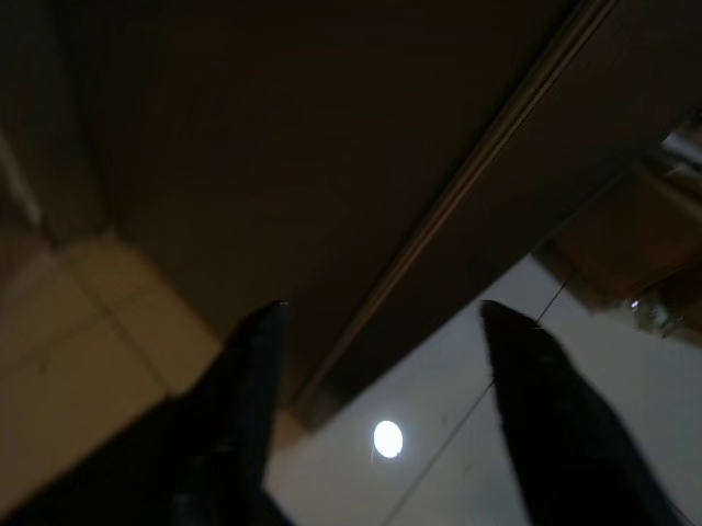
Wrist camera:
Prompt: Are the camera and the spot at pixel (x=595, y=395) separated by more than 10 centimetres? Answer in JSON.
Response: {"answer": false}

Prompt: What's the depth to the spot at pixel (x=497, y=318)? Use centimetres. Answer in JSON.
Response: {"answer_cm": 10.3}

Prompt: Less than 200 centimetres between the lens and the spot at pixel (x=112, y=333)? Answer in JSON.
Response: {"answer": true}

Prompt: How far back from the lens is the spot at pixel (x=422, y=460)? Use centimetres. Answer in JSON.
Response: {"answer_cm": 89.7}

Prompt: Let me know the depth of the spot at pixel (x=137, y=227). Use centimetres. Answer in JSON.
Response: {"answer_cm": 85.4}

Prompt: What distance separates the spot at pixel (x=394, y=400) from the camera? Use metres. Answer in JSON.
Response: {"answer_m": 0.944}

